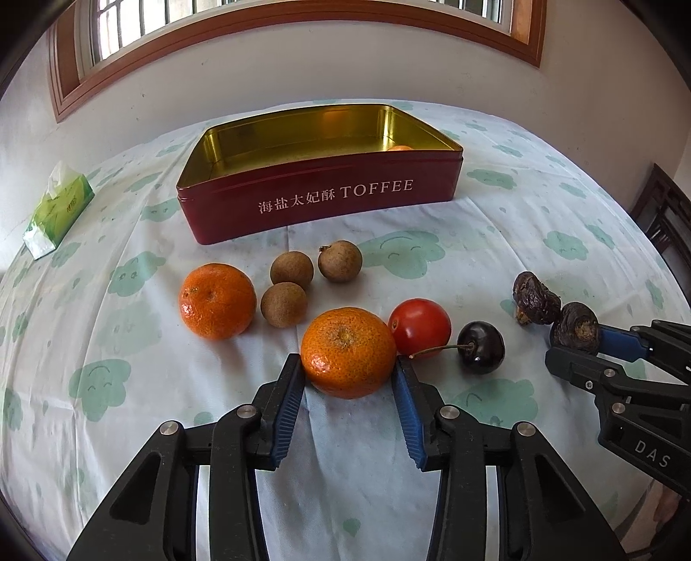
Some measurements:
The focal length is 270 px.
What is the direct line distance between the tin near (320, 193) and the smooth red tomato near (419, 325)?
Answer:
12.1 cm.
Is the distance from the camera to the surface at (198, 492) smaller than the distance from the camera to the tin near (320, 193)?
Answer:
Yes.
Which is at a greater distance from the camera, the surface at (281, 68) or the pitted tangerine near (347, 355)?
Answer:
The surface at (281, 68).
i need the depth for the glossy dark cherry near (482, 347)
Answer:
11.3 cm.
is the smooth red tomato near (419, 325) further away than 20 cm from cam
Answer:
No.
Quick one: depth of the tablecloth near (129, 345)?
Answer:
12.9 cm.
